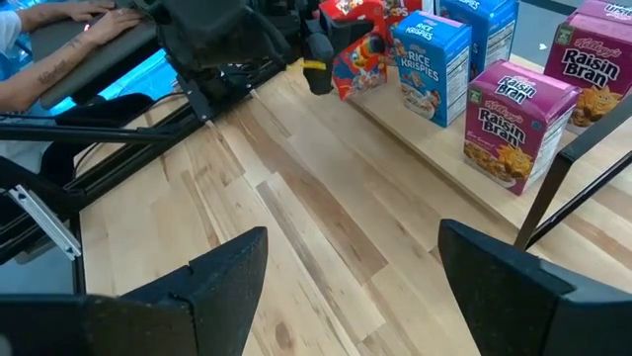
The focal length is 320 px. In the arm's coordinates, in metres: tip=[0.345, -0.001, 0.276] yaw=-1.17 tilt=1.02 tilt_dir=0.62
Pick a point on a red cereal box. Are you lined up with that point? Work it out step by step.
Red cereal box: pixel (358, 62)
Going straight down, the gripper lands at: (423, 351)
Offset right in the image ≈ -0.010 m
Offset up in the image ≈ 0.294 m
Image right, in the arm's axes = (cos(yaw), sin(yaw)) = (cos(-1.17), sin(-1.17)) = (0.390, -0.921)
Image up, in the arm's axes = (-sin(yaw), cos(yaw)) = (0.921, 0.390)
Move = offset right × image right + offset up × image up = -0.010 × (0.390, -0.921) + 0.294 × (0.921, 0.390) = (0.267, 0.124) m
New position = tip + move = (0.345, -0.001) + (0.267, 0.124) = (0.612, 0.123) m
Distance to move = √(0.267² + 0.124²) = 0.294 m
Lined up (within 0.02 m)? 0.294 ≥ 0.02, so no
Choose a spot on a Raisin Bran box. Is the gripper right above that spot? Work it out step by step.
Raisin Bran box: pixel (520, 102)
Going straight down, the gripper lands at: (423, 351)
Offset right in the image ≈ 0.109 m
Offset up in the image ≈ 0.133 m
Image right, in the arm's axes = (cos(yaw), sin(yaw)) = (cos(-1.17), sin(-1.17)) = (0.390, -0.921)
Image up, in the arm's axes = (-sin(yaw), cos(yaw)) = (0.921, 0.390)
Move = offset right × image right + offset up × image up = 0.109 × (0.390, -0.921) + 0.133 × (0.921, 0.390) = (0.165, -0.049) m
New position = tip + move = (0.345, -0.001) + (0.165, -0.049) = (0.510, -0.050) m
Distance to move = √(0.165² + (-0.049)²) = 0.172 m
Lined up (within 0.02 m)? 0.172 ≥ 0.02, so no
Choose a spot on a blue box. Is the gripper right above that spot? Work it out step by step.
Blue box: pixel (431, 38)
Going straight down, the gripper lands at: (423, 351)
Offset right in the image ≈ 0.066 m
Offset up in the image ≈ 0.233 m
Image right, in the arm's axes = (cos(yaw), sin(yaw)) = (cos(-1.17), sin(-1.17)) = (0.390, -0.921)
Image up, in the arm's axes = (-sin(yaw), cos(yaw)) = (0.921, 0.390)
Move = offset right × image right + offset up × image up = 0.066 × (0.390, -0.921) + 0.233 × (0.921, 0.390) = (0.240, 0.030) m
New position = tip + move = (0.345, -0.001) + (0.240, 0.030) = (0.585, 0.029) m
Distance to move = √(0.240² + 0.030²) = 0.242 m
Lined up (within 0.02 m)? 0.242 ≥ 0.02, so no
